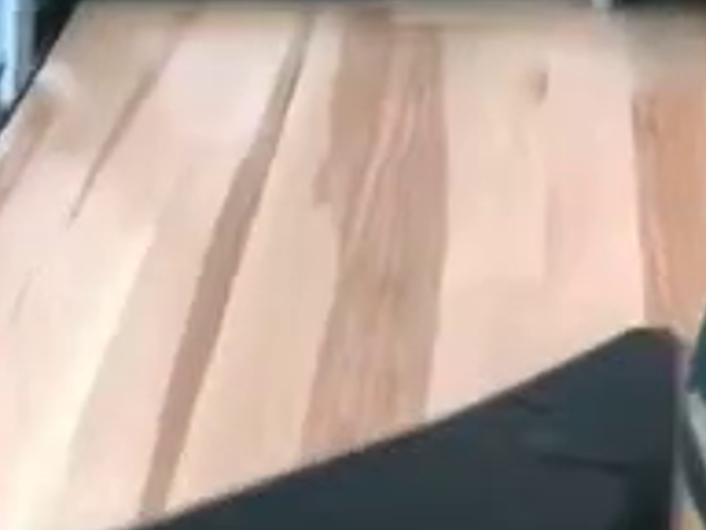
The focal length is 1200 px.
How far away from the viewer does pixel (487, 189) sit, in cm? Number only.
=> 56.6
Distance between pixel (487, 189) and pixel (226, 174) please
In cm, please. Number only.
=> 12.6
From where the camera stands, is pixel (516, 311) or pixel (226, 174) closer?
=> pixel (516, 311)
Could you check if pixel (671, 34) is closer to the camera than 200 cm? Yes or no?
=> Yes
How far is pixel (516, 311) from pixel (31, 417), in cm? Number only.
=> 19.2
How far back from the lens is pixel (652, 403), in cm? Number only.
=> 7.5
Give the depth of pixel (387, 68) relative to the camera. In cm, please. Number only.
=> 65.0
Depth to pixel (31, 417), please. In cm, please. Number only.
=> 49.7
